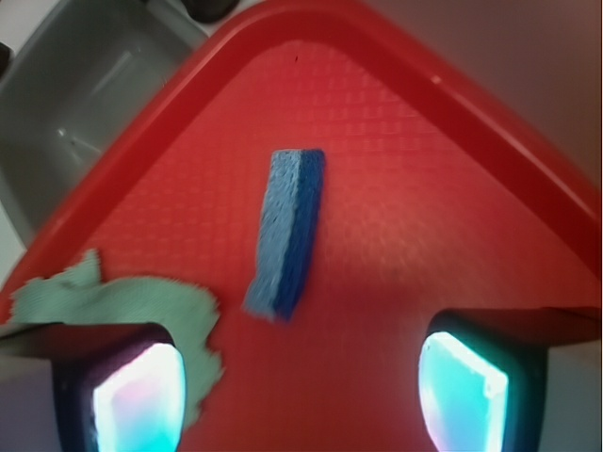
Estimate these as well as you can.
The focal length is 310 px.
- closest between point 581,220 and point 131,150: point 581,220
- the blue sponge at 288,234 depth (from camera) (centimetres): 16.0
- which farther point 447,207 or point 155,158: point 155,158
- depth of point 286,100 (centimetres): 17.9
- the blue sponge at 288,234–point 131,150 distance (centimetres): 11.1
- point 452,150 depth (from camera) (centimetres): 15.7
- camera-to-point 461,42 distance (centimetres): 15.0
